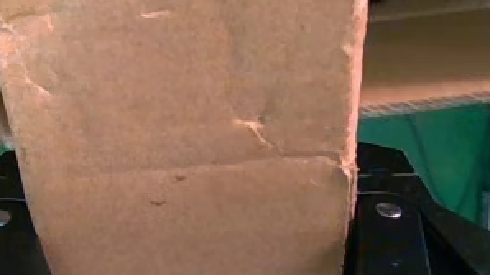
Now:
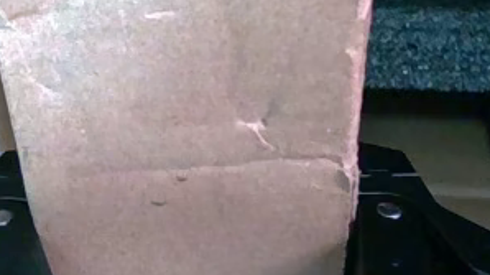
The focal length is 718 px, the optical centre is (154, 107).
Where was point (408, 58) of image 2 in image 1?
out of view
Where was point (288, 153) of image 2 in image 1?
moved
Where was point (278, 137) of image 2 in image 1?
moved
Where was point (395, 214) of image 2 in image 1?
on the gripper
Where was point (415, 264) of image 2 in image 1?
on the gripper
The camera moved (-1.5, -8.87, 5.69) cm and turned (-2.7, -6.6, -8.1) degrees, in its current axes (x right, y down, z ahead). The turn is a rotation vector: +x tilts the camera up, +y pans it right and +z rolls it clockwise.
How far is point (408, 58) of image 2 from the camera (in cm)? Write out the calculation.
Same point in image 1: out of view, so can't triangulate
Depth: about 32.0 cm
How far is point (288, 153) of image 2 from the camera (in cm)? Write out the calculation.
Same point in image 1: it moved, so can't triangulate
Depth: about 11.8 cm
